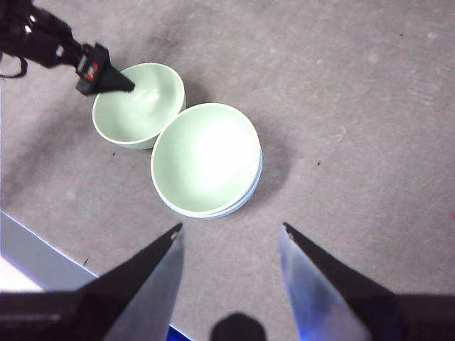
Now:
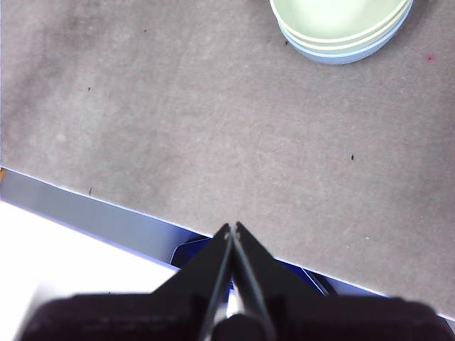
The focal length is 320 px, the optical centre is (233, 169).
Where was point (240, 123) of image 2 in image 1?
[261, 230]
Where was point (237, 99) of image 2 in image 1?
[261, 204]
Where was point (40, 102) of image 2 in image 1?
[59, 153]
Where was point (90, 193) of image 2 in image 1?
[85, 264]
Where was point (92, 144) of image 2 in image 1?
[101, 211]
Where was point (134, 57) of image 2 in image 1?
hidden
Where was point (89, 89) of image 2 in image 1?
[113, 153]
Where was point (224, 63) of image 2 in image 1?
hidden
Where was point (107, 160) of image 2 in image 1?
[113, 233]
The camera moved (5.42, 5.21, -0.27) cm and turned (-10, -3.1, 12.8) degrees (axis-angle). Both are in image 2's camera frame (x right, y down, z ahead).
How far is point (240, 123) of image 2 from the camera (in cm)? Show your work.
Same point in image 1: (261, 230)
Lens distortion: small
With the camera's turn undone = (261, 230) rotated by (10, 3.1, -12.8) degrees = (284, 165)
Disparity in x = 284 - 240 = 44 px
Pixels from centre = 284 - 233 = 51 px
Depth = (focal length * move right - pixels from centre * move ahead) / disparity = (320 * 5.42 - 51 * (-0.27)) / 44 = (1734.4 - (-13.77)) / 44 = 1748.17 / 44 = 39.7 cm
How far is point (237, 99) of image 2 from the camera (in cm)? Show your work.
Same point in image 1: (261, 204)
Lens distortion: small
With the camera's turn undone = (261, 204) rotated by (10, 3.1, -12.8) degrees = (279, 139)
Disparity in x = 279 - 237 = 42 px
Pixels from centre = 279 - 233 = 46 px
Depth = (focal length * move right - pixels from centre * move ahead) / disparity = (320 * 5.42 - 46 * (-0.27)) / 42 = (1734.4 - (-12.42)) / 42 = 1746.82 / 42 = 41.6 cm
